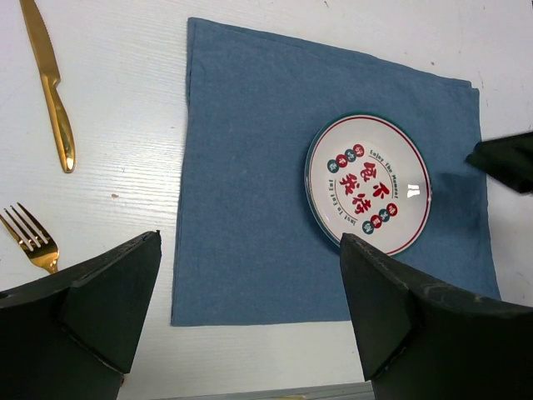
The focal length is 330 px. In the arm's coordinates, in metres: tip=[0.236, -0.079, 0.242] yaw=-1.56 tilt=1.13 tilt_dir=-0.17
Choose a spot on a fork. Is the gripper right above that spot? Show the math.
Fork: pixel (42, 252)
Going straight down, the gripper lands at: (183, 258)
Offset right in the image: about -0.138 m
Offset up in the image: about 0.003 m
Image right, in the arm's axes = (cos(yaw), sin(yaw)) = (cos(-1.56), sin(-1.56)) = (0.011, -1.000)
Image up, in the arm's axes = (-sin(yaw), cos(yaw)) = (1.000, 0.011)
Move = offset right * image right + offset up * image up = -0.138 * (0.011, -1.000) + 0.003 * (1.000, 0.011) = (0.001, 0.138) m
Target = tip + move = (0.236, -0.079) + (0.001, 0.138) = (0.237, 0.059) m
Distance to move = sqrt(0.001^2 + 0.138^2) = 0.138 m
Lined up (within 0.02 m)? 0.138 >= 0.02, so no
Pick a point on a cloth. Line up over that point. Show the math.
Cloth: pixel (258, 262)
Going straight down, the gripper lands at: (183, 258)
Offset right in the image: about 0.086 m
Offset up in the image: about -0.004 m
Image right, in the arm's axes = (cos(yaw), sin(yaw)) = (cos(-1.56), sin(-1.56)) = (0.011, -1.000)
Image up, in the arm's axes = (-sin(yaw), cos(yaw)) = (1.000, 0.011)
Move = offset right * image right + offset up * image up = 0.086 * (0.011, -1.000) + (-0.004) * (1.000, 0.011) = (-0.003, -0.086) m
Target = tip + move = (0.236, -0.079) + (-0.003, -0.086) = (0.233, -0.165) m
Distance to move = sqrt((-0.003)^2 + (-0.086)^2) = 0.086 m
Lined up already (within 0.02 m)? 0.086 >= 0.02, so no
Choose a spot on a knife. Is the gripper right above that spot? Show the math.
Knife: pixel (43, 50)
Going straight down, the gripper lands at: (183, 258)
Offset right in the image: about -0.161 m
Offset up in the image: about 0.217 m
Image right, in the arm's axes = (cos(yaw), sin(yaw)) = (cos(-1.56), sin(-1.56)) = (0.011, -1.000)
Image up, in the arm's axes = (-sin(yaw), cos(yaw)) = (1.000, 0.011)
Move = offset right * image right + offset up * image up = -0.161 * (0.011, -1.000) + 0.217 * (1.000, 0.011) = (0.215, 0.163) m
Target = tip + move = (0.236, -0.079) + (0.215, 0.163) = (0.451, 0.084) m
Distance to move = sqrt(0.215^2 + 0.163^2) = 0.270 m
Lined up (within 0.02 m)? 0.270 >= 0.02, so no
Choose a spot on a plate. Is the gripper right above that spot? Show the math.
Plate: pixel (367, 177)
Going straight down, the gripper lands at: (183, 258)
Offset right in the image: about 0.241 m
Offset up in the image: about 0.114 m
Image right, in the arm's axes = (cos(yaw), sin(yaw)) = (cos(-1.56), sin(-1.56)) = (0.011, -1.000)
Image up, in the arm's axes = (-sin(yaw), cos(yaw)) = (1.000, 0.011)
Move = offset right * image right + offset up * image up = 0.241 * (0.011, -1.000) + 0.114 * (1.000, 0.011) = (0.117, -0.240) m
Target = tip + move = (0.236, -0.079) + (0.117, -0.240) = (0.353, -0.319) m
Distance to move = sqrt(0.117^2 + (-0.240)^2) = 0.267 m
Lined up (within 0.02 m)? 0.267 >= 0.02, so no
